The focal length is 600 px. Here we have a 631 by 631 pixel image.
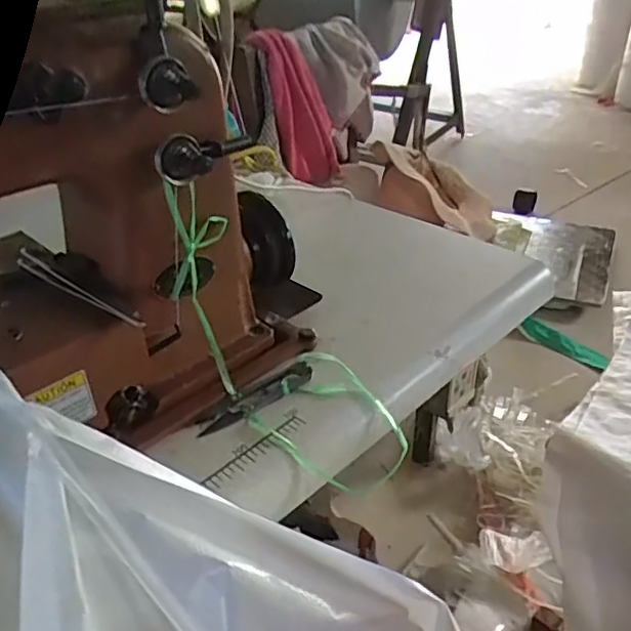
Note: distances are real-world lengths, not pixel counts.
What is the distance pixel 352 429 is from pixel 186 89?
0.265m

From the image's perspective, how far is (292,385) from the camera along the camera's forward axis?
483 mm

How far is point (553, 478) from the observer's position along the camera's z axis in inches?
27.65

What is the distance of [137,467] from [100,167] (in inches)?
7.56

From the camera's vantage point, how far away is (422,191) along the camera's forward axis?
118.9 centimetres

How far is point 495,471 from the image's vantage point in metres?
1.268

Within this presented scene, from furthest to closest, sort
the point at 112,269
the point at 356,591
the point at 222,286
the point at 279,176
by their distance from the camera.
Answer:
the point at 279,176 > the point at 222,286 > the point at 112,269 > the point at 356,591

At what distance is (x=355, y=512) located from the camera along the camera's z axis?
1.192m

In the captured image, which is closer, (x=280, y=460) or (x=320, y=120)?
(x=280, y=460)

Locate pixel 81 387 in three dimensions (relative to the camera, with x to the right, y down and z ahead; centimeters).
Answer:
(-15.6, 4.8, 40.2)

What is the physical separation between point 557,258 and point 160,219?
6.224ft

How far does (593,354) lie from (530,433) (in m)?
0.436

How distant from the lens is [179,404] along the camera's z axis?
46.5 centimetres

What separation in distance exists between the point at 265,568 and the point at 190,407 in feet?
0.482

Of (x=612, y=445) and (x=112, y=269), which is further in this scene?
(x=612, y=445)

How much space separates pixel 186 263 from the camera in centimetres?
44.1

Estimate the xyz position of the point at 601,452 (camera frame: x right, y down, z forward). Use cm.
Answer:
(32.6, 15.6, 68.6)

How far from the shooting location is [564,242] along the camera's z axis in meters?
2.241

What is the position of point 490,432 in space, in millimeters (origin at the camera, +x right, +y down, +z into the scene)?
(404, 271, 1395)

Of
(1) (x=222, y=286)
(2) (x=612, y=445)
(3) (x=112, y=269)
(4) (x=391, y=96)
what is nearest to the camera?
(3) (x=112, y=269)

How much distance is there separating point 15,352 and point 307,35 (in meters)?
1.099

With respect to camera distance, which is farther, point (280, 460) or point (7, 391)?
point (280, 460)

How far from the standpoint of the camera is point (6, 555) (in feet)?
1.065
